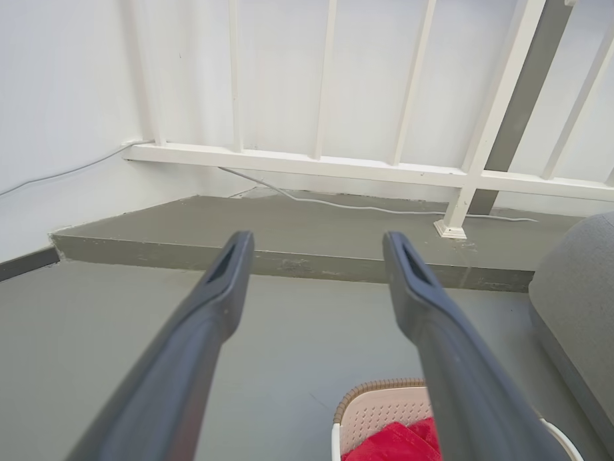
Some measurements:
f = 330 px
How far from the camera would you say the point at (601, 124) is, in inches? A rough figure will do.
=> Approx. 38 inches.
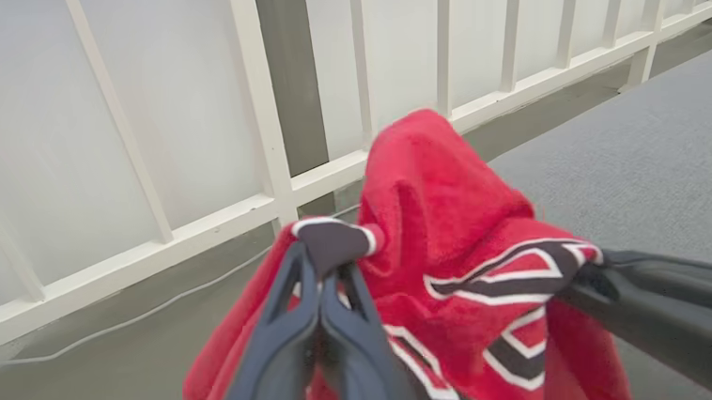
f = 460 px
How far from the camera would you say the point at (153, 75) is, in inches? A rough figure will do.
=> Approx. 32 inches.
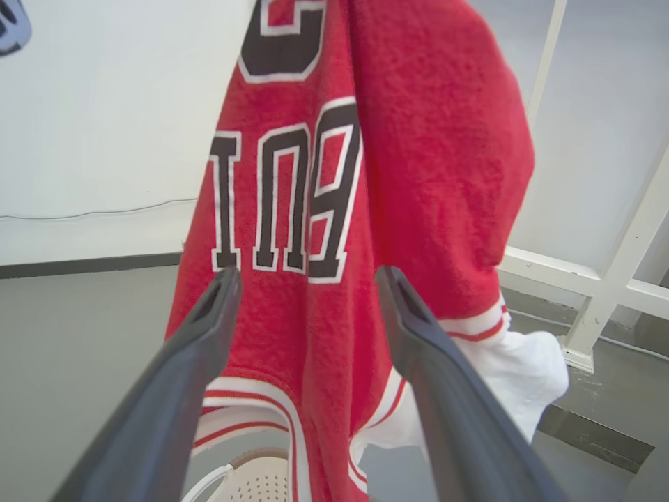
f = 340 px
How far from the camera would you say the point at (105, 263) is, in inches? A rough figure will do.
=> Approx. 39 inches.
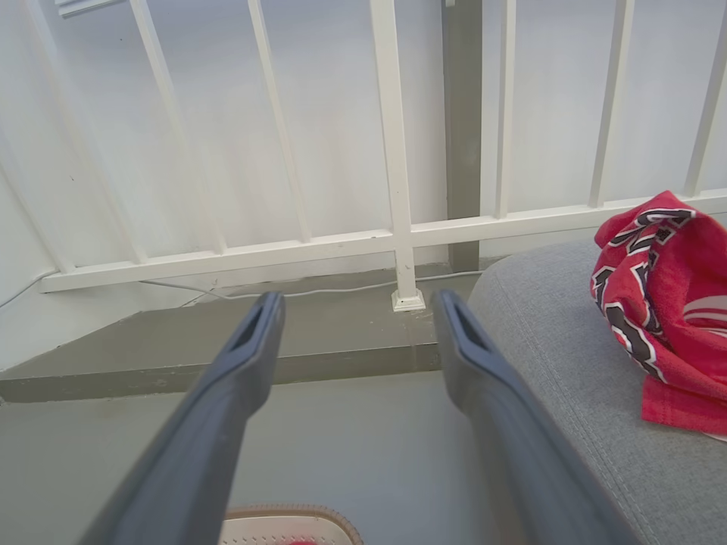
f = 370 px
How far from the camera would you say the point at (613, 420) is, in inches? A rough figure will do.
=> Approx. 10 inches.
